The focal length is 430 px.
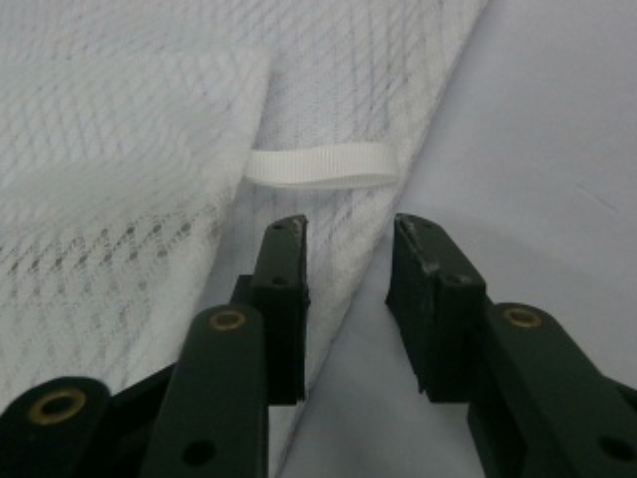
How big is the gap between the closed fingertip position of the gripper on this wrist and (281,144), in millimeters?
41

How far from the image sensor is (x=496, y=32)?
133 millimetres

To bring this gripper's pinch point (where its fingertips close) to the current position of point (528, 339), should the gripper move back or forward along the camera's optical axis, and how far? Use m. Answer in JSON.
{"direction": "back", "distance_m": 0.048}

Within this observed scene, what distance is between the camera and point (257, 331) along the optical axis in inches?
2.66

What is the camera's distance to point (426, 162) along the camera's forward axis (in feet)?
0.39

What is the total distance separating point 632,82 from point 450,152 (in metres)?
0.05

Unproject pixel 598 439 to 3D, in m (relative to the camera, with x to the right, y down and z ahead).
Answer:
(0.031, 0.022, 0.047)

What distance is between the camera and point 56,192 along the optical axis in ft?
0.44

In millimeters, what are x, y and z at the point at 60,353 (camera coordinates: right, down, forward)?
(-66, 29, 111)

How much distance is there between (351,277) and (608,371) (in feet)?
0.20

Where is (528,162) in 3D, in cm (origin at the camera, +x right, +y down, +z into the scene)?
(5.8, -2.1, 11.7)

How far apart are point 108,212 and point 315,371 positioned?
0.07 metres

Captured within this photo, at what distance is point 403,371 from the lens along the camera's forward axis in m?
0.11

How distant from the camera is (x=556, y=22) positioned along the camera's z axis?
0.425 feet

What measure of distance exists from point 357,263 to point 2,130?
134mm

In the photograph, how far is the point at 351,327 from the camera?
104mm

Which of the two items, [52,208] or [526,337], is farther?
[52,208]

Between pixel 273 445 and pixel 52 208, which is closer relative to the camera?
pixel 273 445

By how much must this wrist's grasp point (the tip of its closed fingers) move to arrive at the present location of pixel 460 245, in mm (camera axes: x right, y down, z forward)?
(27, -5, 2)

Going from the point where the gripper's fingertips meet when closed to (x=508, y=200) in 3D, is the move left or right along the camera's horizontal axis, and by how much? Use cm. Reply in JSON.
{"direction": "right", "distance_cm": 4.0}

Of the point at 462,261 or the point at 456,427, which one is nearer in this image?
the point at 462,261

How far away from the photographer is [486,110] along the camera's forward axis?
125 mm

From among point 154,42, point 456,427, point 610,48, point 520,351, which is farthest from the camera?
point 154,42

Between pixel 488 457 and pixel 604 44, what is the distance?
0.12 metres

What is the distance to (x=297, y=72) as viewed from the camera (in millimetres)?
136

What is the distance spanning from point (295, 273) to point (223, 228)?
46 millimetres

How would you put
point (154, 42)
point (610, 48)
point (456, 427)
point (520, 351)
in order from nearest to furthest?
point (520, 351)
point (456, 427)
point (610, 48)
point (154, 42)
